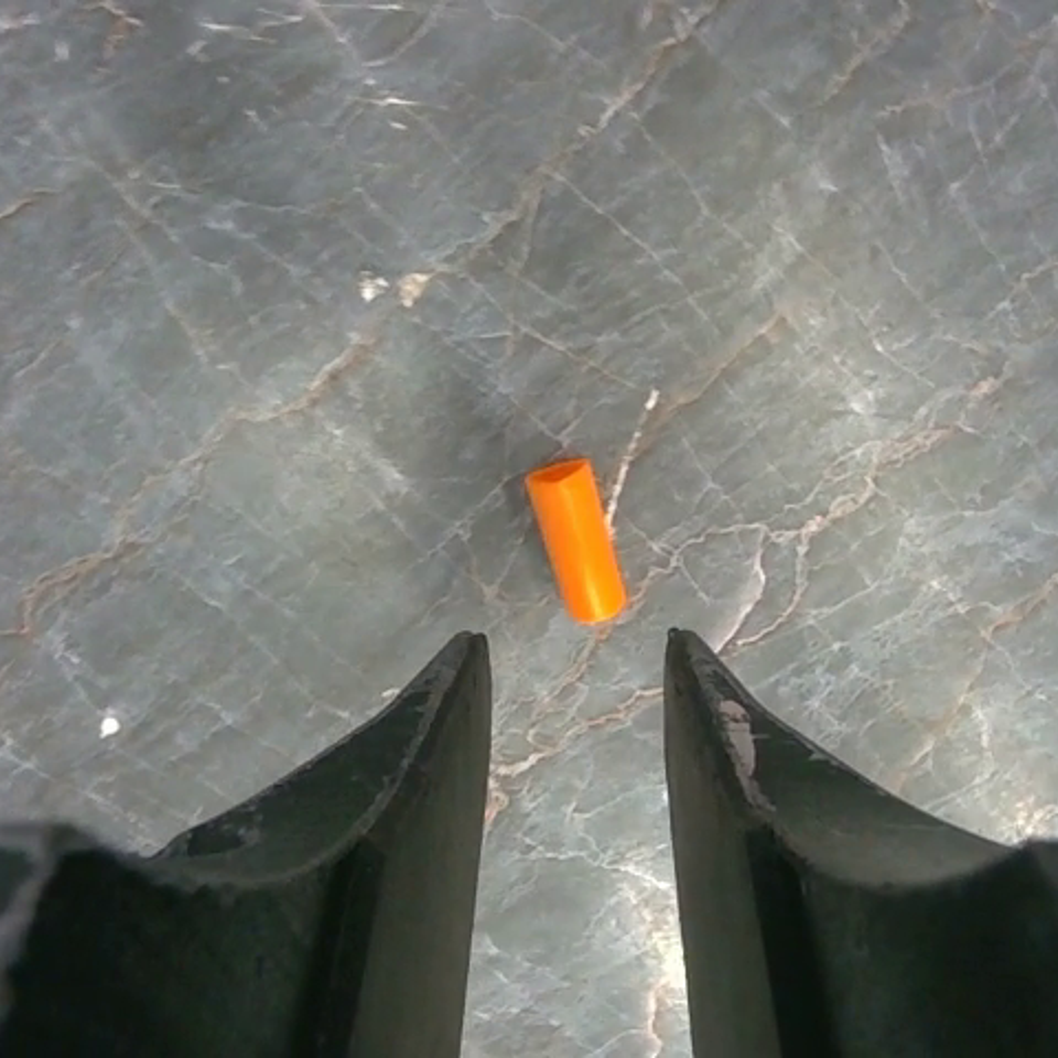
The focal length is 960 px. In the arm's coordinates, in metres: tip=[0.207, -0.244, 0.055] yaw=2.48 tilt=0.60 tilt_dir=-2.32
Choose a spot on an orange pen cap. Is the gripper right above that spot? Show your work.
Orange pen cap: at (563, 490)
Spot straight below the gripper: (565, 575)
Error right in the image ~ -0.001 m
Error up in the image ~ 0.017 m
Image right, in the arm's axes = (cos(yaw), sin(yaw)) = (cos(2.48), sin(2.48)) = (-0.789, 0.614)
Image up, in the arm's axes = (-sin(yaw), cos(yaw)) = (-0.614, -0.789)
Move = error right * image right + error up * image up = -0.001 * (-0.789, 0.614) + 0.017 * (-0.614, -0.789) = (-0.010, -0.014) m
Target = tip + move = (0.207, -0.244) + (-0.010, -0.014) = (0.197, -0.258) m
Length of the move = sqrt((-0.010)**2 + (-0.014)**2) = 0.017 m
Lined up (within 0.02 m)? 0.017 < 0.02, so yes
